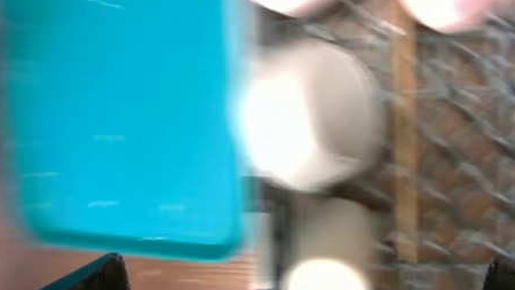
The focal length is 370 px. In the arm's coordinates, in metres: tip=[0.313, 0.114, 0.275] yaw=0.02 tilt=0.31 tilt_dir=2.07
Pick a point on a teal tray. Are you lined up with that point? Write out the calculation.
Teal tray: pixel (113, 94)
Spot straight below the gripper: (340, 151)
Error right in the image ≈ -0.256 m
Error up in the image ≈ 0.032 m
Image right, in the arm's axes = (cos(yaw), sin(yaw)) = (cos(0.02), sin(0.02)) = (1.000, 0.020)
Image up, in the arm's axes = (-sin(yaw), cos(yaw)) = (-0.020, 1.000)
Move = error right × image right + error up × image up = -0.256 × (1.000, 0.020) + 0.032 × (-0.020, 1.000) = (-0.257, 0.027) m
Goal = tip + move = (0.313, 0.114) + (-0.257, 0.027) = (0.056, 0.141) m
Length of the move = √((-0.257)² + 0.027²) = 0.258 m
Lined up (within 0.02 m)? 0.258 ≥ 0.02, so no
